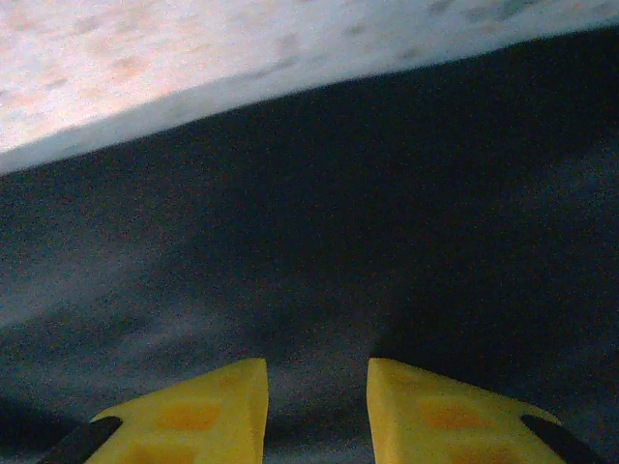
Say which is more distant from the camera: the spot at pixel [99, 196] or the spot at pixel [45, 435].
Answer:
spot at pixel [45, 435]
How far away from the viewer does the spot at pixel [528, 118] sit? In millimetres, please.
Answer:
60
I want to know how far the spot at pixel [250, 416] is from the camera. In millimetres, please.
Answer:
73
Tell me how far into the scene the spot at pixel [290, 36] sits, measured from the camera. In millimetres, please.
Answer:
68
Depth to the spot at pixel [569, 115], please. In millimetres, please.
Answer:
59
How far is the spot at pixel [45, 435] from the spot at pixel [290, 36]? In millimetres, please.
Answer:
178
